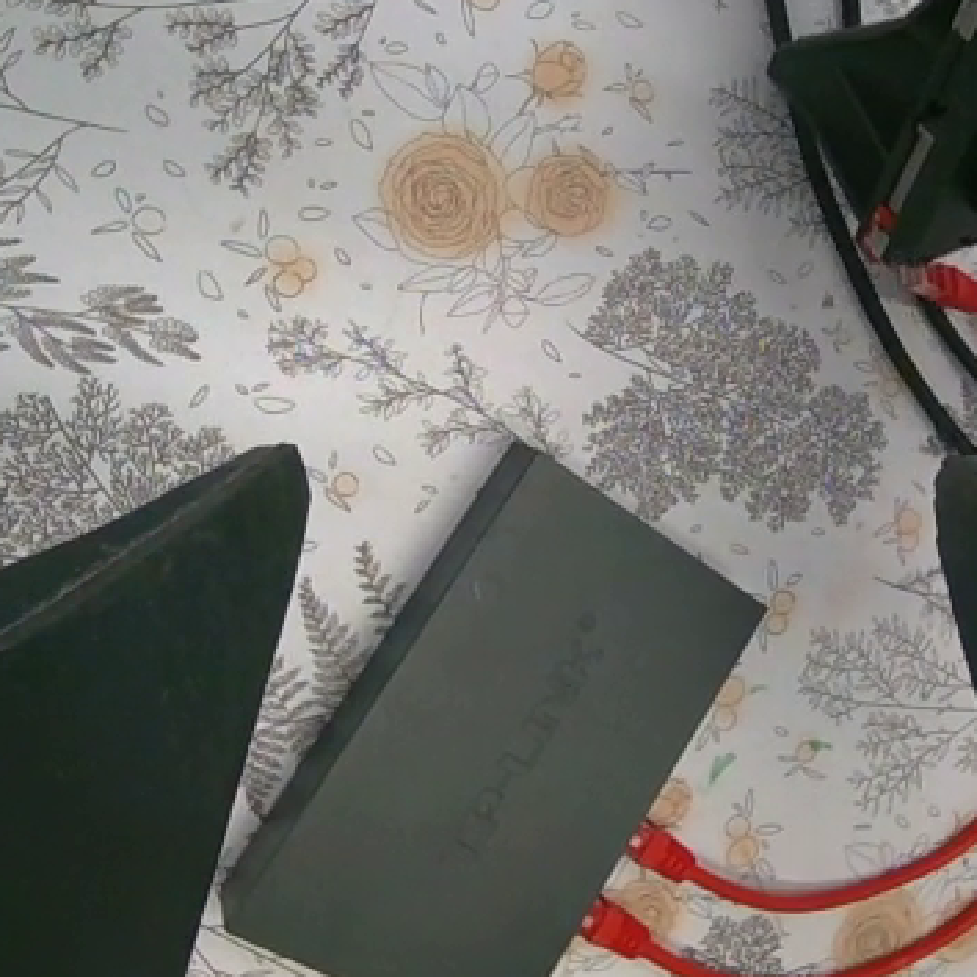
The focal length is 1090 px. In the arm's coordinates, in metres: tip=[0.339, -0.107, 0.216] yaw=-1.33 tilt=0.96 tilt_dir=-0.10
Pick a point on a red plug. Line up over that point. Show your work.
Red plug: pixel (614, 931)
Where the gripper would land: (341, 408)
Error right in the picture ≈ 0.086 m
Error up in the picture ≈ -0.171 m
Picture right, in the arm's axes = (cos(yaw), sin(yaw)) = (cos(-1.33), sin(-1.33)) = (0.238, -0.971)
Picture up, in the arm's axes = (-sin(yaw), cos(yaw)) = (0.971, 0.238)
Move = error right × picture right + error up × picture up = 0.086 × (0.238, -0.971) + (-0.171) × (0.971, 0.238) = (-0.146, -0.124) m
Target = tip + move = (0.339, -0.107) + (-0.146, -0.124) = (0.193, -0.231) m
Length of the move = √((-0.146)² + (-0.124)²) = 0.192 m
Lined up before moving (within 0.02 m)? 0.192 ≥ 0.02, so no
